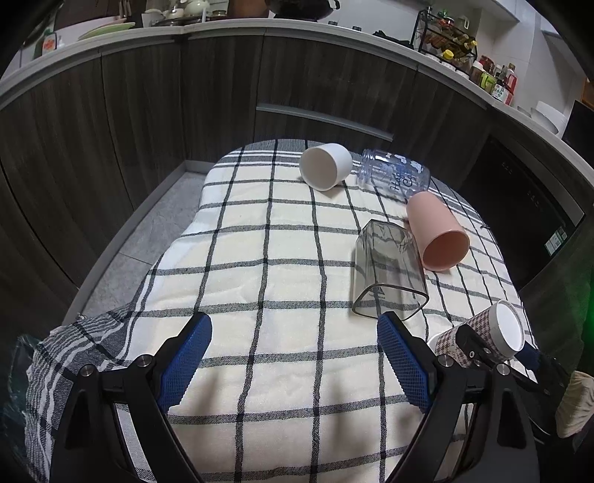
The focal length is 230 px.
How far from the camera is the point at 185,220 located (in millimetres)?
934

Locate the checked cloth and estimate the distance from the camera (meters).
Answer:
[260,260], 0.242 meters

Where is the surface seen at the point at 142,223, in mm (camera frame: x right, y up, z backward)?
(-696, 131, -872)

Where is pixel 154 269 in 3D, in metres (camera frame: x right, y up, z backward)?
(-0.151, -0.018, -0.211)

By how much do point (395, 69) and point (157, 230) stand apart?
46.64 inches

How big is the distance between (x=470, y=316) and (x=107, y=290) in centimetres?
103.6

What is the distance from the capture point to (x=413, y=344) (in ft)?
0.261

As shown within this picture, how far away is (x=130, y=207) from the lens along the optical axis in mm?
752

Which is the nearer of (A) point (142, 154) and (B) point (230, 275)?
(B) point (230, 275)

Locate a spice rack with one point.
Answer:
(445, 41)

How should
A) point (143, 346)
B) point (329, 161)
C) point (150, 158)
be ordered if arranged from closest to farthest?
point (143, 346), point (329, 161), point (150, 158)

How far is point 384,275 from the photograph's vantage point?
0.611 feet

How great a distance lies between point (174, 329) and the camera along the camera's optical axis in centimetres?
17.6

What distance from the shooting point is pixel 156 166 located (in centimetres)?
84.9

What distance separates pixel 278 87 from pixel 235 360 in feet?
3.113

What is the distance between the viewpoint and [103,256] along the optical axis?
0.641 meters

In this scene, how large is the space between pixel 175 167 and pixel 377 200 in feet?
3.460

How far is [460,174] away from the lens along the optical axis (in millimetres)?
834

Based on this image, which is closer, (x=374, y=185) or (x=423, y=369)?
(x=423, y=369)
